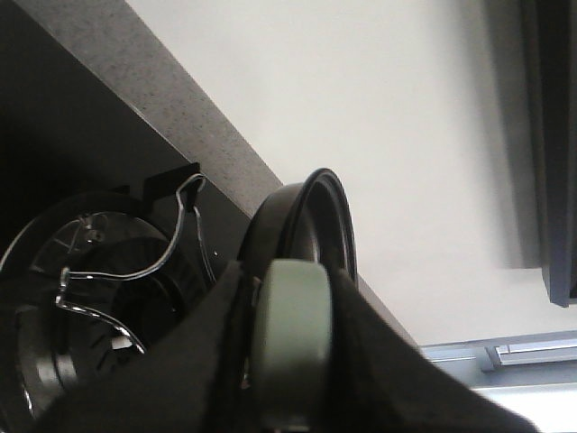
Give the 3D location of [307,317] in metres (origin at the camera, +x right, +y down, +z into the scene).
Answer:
(0.004, 0.026, 0.095)

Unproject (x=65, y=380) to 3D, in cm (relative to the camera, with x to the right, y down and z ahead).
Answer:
(-11.9, 9.7, 23.7)

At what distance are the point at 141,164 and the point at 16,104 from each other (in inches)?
4.05

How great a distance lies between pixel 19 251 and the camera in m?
0.233

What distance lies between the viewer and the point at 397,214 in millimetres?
666

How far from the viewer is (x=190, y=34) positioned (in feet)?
1.384

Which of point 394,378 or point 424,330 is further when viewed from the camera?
point 424,330

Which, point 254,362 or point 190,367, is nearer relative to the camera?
point 190,367

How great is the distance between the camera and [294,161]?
575mm

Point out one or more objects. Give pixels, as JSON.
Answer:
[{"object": "black frying pan", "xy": [306, 217]}]

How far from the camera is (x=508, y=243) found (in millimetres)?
719

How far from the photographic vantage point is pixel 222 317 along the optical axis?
3.50 inches

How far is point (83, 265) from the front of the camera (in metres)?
0.256

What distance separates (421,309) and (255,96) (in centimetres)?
71.0

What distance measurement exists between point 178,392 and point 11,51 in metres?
0.289

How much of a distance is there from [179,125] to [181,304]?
0.186m

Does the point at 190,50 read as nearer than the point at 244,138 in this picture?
Yes

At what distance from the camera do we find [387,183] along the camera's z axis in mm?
602
